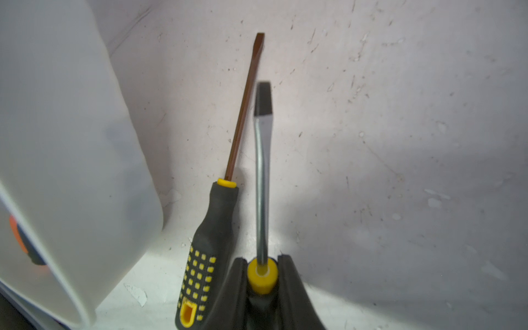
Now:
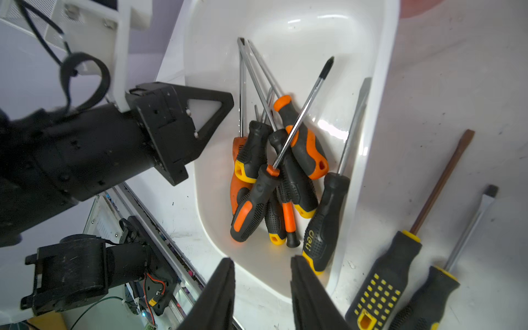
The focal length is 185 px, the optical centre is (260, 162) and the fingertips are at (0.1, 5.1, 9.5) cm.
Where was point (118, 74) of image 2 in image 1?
out of view
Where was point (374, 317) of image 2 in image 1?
[194, 303]
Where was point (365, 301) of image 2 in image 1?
[185, 286]
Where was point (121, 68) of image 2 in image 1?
out of view
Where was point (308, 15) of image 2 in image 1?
out of view
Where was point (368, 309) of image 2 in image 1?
[187, 296]
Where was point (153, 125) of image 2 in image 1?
out of view
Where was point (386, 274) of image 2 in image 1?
[199, 242]
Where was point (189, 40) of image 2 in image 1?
out of view
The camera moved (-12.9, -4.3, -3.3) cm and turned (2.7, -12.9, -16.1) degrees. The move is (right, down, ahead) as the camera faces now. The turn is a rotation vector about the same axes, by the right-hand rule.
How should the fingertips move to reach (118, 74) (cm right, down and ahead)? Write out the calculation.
In image 1: out of view, so can't triangulate
Estimated depth: about 12.8 cm
Right of the camera: about -9.9 cm
Down from the camera: about -5.7 cm
Offset = (right, down, depth) - fingertips = (-9.9, -5.7, 12.8) - (0.1, 5.1, 9.5) = (-10.0, -10.8, 3.3) cm
Is that point where the fingertips would close? no
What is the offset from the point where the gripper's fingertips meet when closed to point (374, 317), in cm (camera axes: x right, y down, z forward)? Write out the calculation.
In image 1: (194, 303)
Lens distortion: small
With the camera's turn undone = (194, 303) rotated by (-2.7, 12.9, 16.1) degrees = (201, 288)
Shift in x = 201 - 374 = -173 px
Pixels from centre = 201 - 260 = -59 px
Depth = (focal length * move right - pixels from centre * move ahead) / shift = (185 * (-12.9) - (-59) * (-3.3)) / (-173) = (-2386.5 - 194.7) / (-173) = -2581.2 / (-173) = 14.9 cm
Right of the camera: about 9.2 cm
Down from the camera: about 11.7 cm
Offset = (right, down, depth) - fingertips = (9.2, 11.7, 14.9) - (0.1, 5.1, 9.5) = (9.1, 6.6, 5.4) cm
Is that point where the fingertips would close? no
